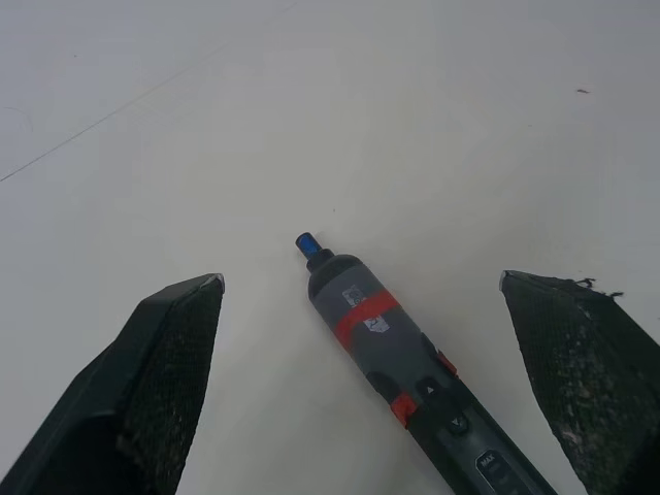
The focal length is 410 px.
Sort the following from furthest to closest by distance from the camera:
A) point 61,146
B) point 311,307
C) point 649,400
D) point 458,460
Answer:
point 61,146 → point 311,307 → point 458,460 → point 649,400

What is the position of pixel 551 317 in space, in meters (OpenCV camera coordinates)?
(0.044, 0.014, 0.080)

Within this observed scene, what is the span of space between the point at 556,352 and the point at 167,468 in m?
0.075

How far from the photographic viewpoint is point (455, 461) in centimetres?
14.5

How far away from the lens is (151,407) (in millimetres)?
62

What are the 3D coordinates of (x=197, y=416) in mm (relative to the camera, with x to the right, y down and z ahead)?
(-28, 35, 84)

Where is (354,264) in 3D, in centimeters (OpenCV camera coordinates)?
(1.1, 0.7, 18.5)

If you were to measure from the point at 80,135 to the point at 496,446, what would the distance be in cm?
33.0

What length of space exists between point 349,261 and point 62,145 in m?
0.250

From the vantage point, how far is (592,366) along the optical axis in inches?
2.67

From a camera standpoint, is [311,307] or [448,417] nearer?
[448,417]

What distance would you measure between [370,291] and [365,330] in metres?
0.018

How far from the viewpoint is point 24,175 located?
28.8cm

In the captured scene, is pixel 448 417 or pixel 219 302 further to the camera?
pixel 448 417

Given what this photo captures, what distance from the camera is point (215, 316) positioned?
9.7 centimetres

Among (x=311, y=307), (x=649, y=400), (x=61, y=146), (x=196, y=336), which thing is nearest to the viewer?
(x=649, y=400)

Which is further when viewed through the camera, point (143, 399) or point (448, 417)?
point (448, 417)

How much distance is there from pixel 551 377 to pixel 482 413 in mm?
80

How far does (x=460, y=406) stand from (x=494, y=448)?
0.017 m

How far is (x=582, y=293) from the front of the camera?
2.99 inches

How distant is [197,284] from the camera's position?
8.8 cm

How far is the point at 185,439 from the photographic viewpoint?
76mm

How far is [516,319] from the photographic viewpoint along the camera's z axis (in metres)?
0.097
